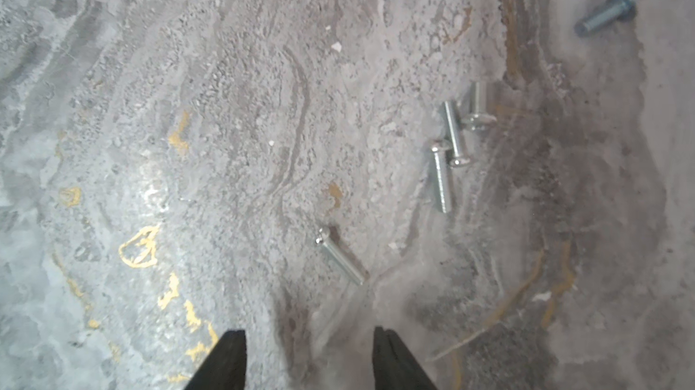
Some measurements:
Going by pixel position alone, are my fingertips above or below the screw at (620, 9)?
below
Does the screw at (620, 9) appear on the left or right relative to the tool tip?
right
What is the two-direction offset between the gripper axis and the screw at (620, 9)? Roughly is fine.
0.11 metres to the right, 0.08 metres up
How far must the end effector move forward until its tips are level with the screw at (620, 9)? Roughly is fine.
around 0.06 metres
